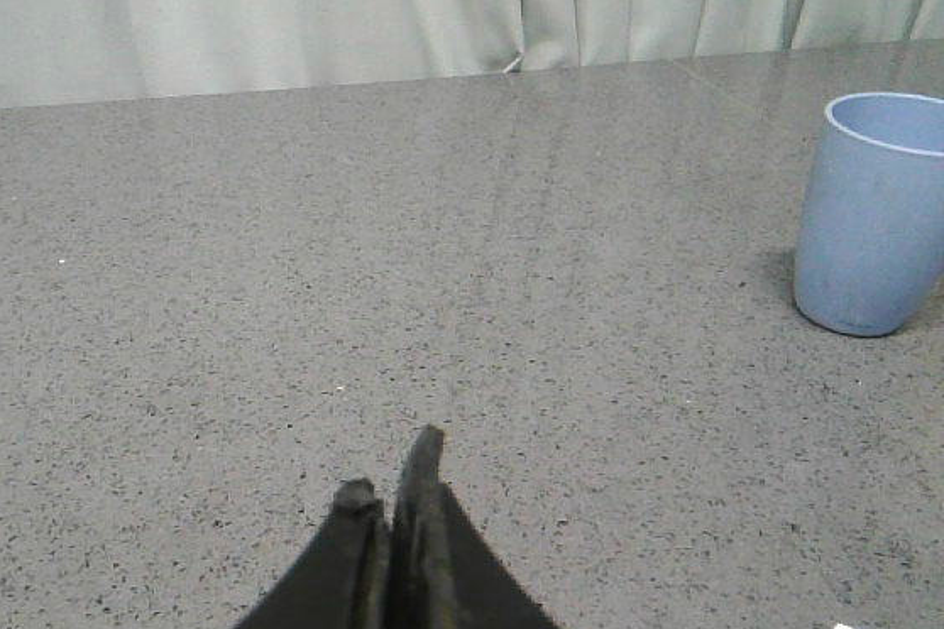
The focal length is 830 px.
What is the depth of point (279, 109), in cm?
71.1
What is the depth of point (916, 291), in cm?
41.5
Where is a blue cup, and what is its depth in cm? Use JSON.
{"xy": [870, 246], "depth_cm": 39.6}
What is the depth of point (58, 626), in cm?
29.4
